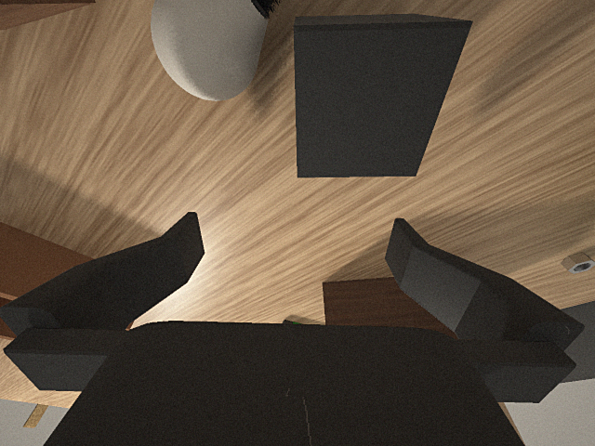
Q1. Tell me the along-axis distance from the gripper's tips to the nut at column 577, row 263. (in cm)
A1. 3.5 cm.

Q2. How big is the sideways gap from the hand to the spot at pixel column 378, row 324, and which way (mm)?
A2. Right by 53 mm.

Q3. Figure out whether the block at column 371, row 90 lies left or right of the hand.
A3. Right.

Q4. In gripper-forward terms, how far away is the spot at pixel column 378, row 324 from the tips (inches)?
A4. 0.6 in.

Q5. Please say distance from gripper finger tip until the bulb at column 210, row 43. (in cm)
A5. 7.1 cm.

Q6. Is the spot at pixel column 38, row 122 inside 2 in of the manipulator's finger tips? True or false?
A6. False.

